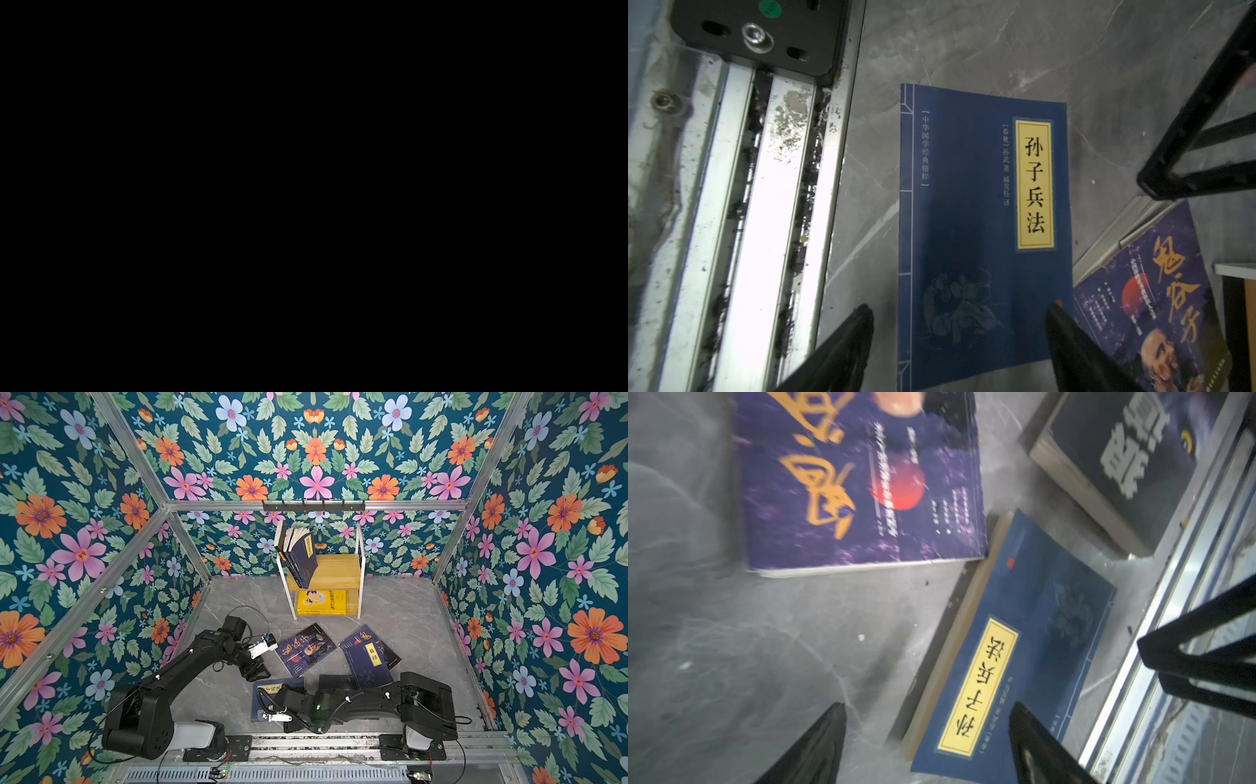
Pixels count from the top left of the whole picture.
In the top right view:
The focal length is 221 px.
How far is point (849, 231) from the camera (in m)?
0.138
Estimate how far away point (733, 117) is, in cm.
12.0
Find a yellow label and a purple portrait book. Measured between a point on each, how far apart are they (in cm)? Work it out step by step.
Yellow label: at (1035, 185), depth ≈ 17.1 cm
Purple portrait book: at (1158, 305), depth ≈ 21.0 cm
Offset across the image ≈ 16.9 cm
Depth offset = 21.0 - 17.1 = 3.9 cm
Distance = sqrt(offset across the image^2 + depth offset^2) = sqrt(16.9^2 + 3.9^2) = 17.3 cm
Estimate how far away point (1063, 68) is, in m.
0.216
